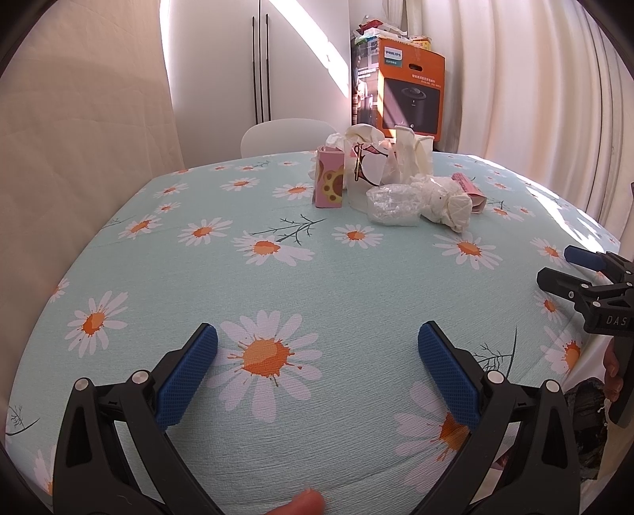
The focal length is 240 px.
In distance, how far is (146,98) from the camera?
0.375 metres

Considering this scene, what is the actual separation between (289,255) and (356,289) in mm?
59

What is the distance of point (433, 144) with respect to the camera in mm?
1219

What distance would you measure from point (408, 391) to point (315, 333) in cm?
5.6

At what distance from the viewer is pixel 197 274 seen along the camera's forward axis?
0.164 meters

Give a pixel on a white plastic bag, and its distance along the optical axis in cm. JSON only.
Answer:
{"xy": [369, 167], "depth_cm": 22.4}

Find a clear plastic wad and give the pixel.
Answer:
[393, 204]

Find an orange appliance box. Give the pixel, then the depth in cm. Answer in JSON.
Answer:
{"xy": [412, 91], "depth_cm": 94.3}

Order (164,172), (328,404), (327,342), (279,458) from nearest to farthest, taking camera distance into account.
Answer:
(279,458)
(328,404)
(327,342)
(164,172)

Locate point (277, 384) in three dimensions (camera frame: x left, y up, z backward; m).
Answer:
(0.018, -0.057, -0.099)

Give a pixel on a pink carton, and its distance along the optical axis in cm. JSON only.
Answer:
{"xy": [328, 182], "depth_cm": 23.6}

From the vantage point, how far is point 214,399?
90 millimetres

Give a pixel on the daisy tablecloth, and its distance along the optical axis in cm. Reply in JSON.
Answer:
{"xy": [301, 278], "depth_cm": 16.1}

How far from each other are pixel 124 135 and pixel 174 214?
256 mm

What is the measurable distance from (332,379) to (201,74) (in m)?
1.345

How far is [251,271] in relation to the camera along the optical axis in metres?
0.167

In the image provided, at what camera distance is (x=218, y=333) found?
0.122 m

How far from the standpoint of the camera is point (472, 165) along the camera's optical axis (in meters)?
0.521

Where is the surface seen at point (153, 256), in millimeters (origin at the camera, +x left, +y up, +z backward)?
(146, 2, -184)

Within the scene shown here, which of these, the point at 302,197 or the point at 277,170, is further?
the point at 277,170

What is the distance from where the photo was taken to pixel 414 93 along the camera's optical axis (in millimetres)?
953
